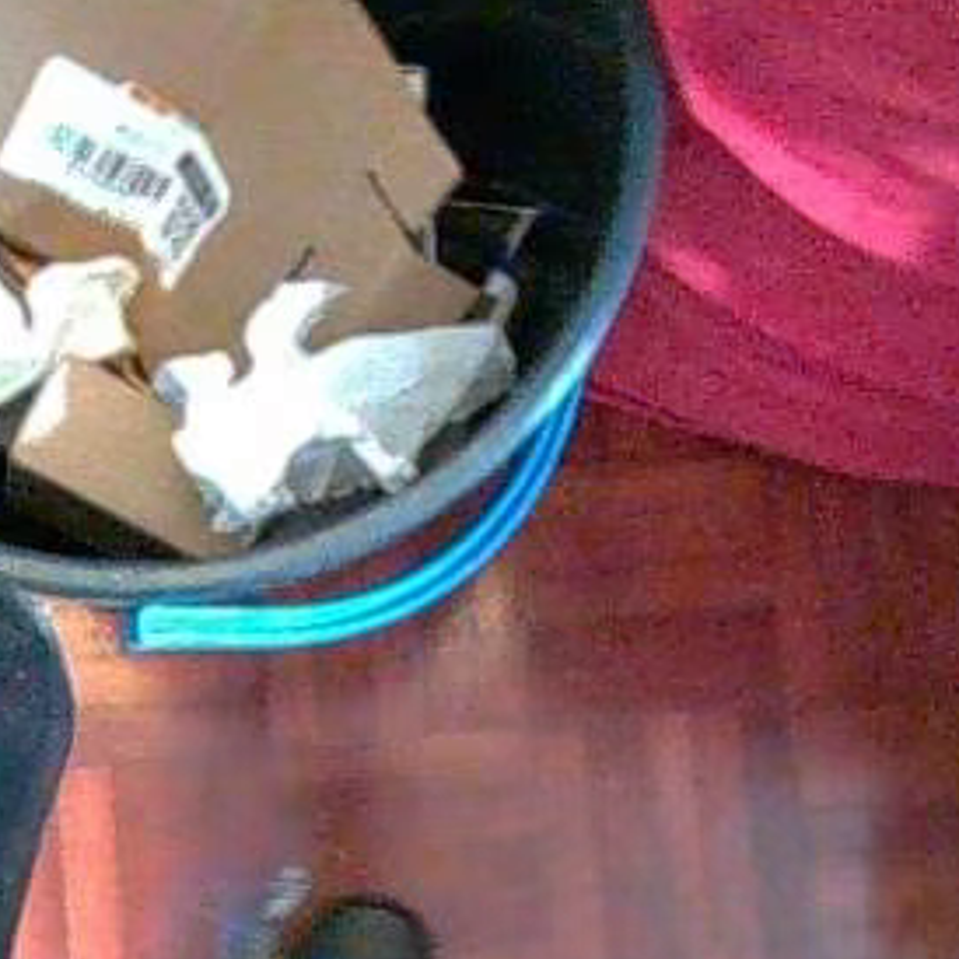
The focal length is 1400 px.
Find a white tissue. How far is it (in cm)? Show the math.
Location: (320, 425)
Endpoints: (176, 435), (501, 339)
Size in the image = sqrt((501 - 176)^2 + (435 - 339)^2) = 339 px
Real size ≈ 11.3 cm
Depth = focal length * real size / size in the image = 1400 * 11.3 / 339 = 46.7 cm
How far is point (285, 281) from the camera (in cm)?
49.9
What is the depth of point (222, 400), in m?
0.466
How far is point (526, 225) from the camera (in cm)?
48.4
